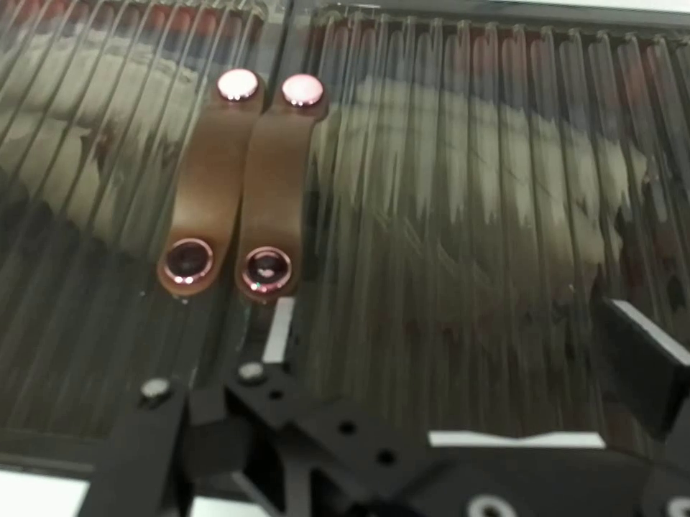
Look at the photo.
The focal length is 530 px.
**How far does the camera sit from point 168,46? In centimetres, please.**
Approx. 24.3 centimetres

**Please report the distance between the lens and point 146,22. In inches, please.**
Approx. 9.9 inches

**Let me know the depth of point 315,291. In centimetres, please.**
Approx. 18.8 centimetres

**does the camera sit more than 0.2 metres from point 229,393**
No

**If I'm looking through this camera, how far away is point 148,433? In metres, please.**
Approx. 0.095 metres

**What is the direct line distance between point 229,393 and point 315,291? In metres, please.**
Approx. 0.078 metres

